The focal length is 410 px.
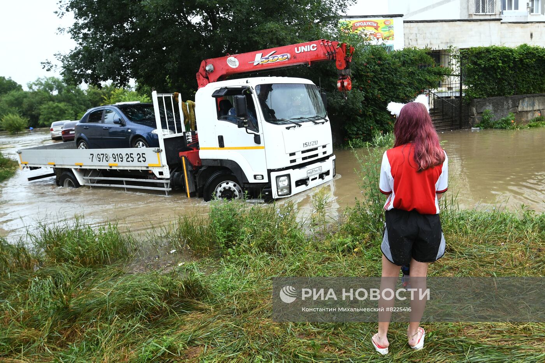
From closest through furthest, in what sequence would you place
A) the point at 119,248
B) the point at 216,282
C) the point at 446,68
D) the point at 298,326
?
the point at 298,326 → the point at 216,282 → the point at 119,248 → the point at 446,68

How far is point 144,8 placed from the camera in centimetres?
1023

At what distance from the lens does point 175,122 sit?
9.23 metres

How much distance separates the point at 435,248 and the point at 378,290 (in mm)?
1172

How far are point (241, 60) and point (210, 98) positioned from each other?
147 cm

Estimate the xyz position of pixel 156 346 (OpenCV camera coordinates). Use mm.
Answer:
(-862, 1227, 3061)

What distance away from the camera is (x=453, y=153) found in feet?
37.1

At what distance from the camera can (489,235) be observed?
4.70m

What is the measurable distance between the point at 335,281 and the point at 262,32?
8297 millimetres

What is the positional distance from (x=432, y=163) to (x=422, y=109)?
388 millimetres

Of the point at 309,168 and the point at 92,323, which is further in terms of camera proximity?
the point at 309,168

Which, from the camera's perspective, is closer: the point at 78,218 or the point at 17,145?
the point at 78,218

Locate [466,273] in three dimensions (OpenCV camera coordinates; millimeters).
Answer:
(1854, 876, 3928)

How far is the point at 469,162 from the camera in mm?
10031

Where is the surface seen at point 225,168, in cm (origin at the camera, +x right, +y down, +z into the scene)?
(-91, -24, 792)

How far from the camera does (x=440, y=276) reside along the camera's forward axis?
12.9 ft

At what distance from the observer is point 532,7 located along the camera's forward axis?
82.6 feet

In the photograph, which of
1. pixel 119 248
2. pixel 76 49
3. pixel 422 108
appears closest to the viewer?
pixel 422 108

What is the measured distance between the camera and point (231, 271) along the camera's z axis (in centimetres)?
440

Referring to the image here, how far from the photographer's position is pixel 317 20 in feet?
41.8

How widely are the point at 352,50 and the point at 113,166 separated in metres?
6.11

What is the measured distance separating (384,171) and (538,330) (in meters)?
1.64

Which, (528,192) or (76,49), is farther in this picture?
(76,49)
